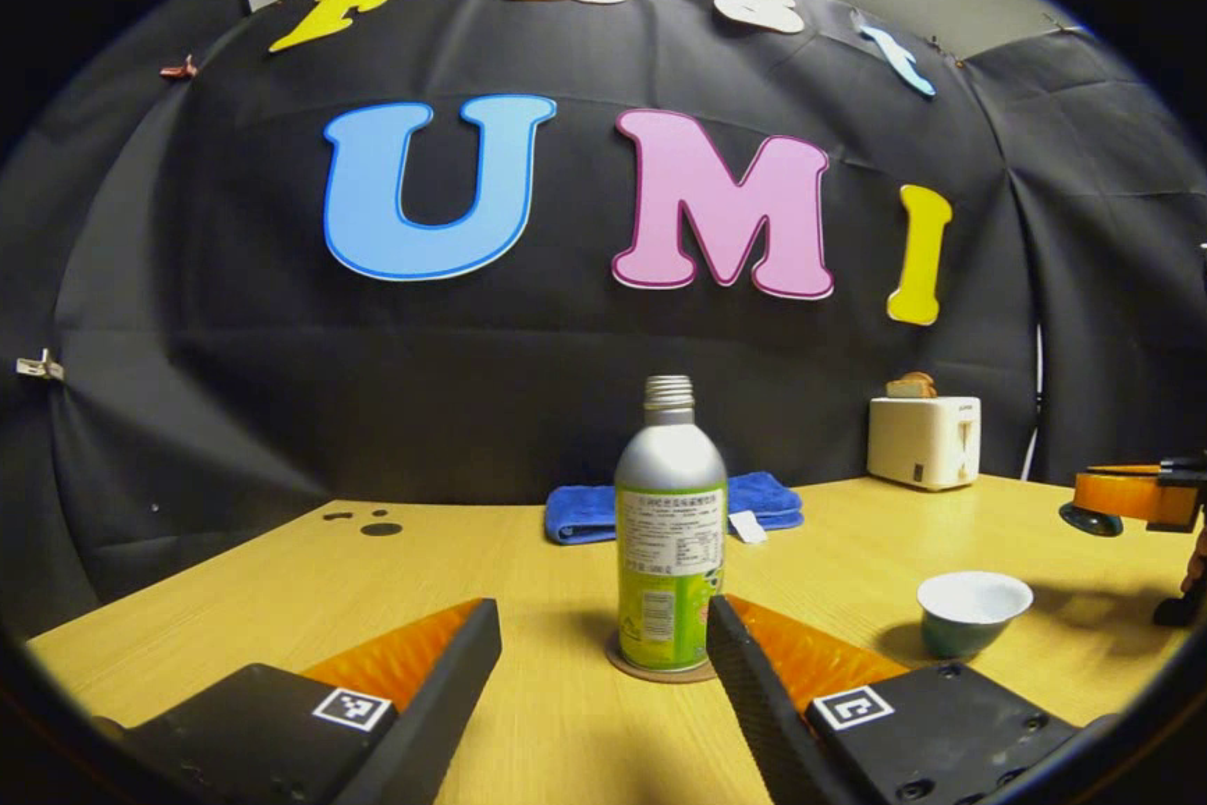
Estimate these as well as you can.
Q: Let me know whether the bottle exceeds 3.7 centimetres in width. Reply YES or NO.
A: YES.
Q: Now find how far the blue cloth seen at x=582, y=504 is from the bottle seen at x=668, y=470.
A: Around 37.2 centimetres.
